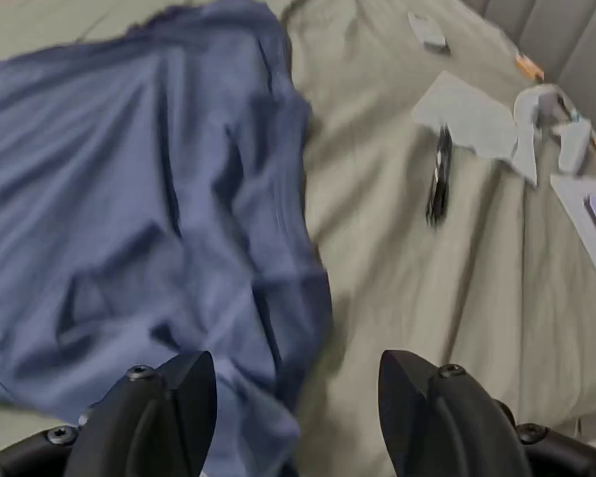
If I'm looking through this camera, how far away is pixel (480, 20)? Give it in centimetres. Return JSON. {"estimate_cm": 57.8}
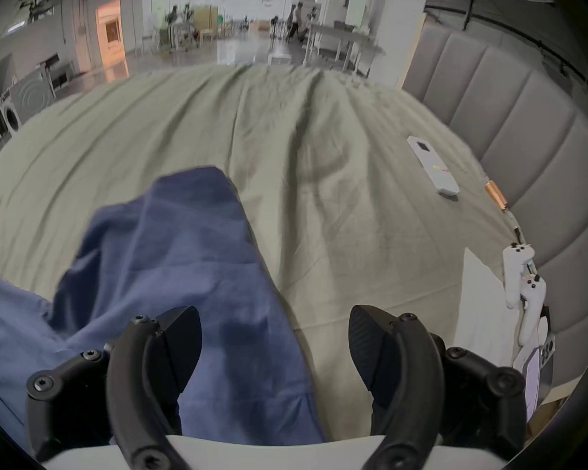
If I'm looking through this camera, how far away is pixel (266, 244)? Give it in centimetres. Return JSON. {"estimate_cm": 16.8}
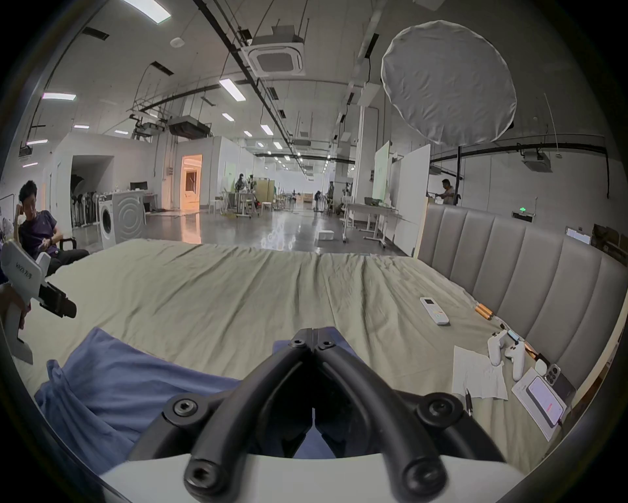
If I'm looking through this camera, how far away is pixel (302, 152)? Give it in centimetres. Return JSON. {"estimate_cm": 717.7}
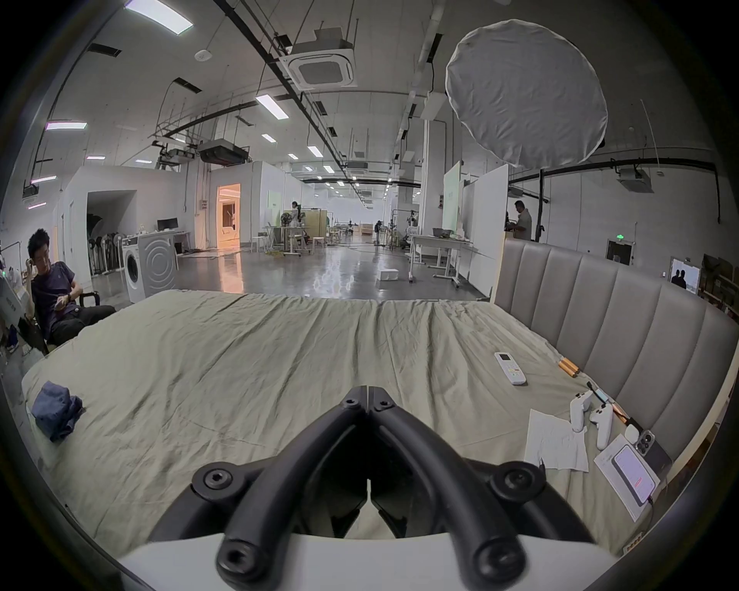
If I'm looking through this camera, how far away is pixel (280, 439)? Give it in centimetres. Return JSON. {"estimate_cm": 30.4}
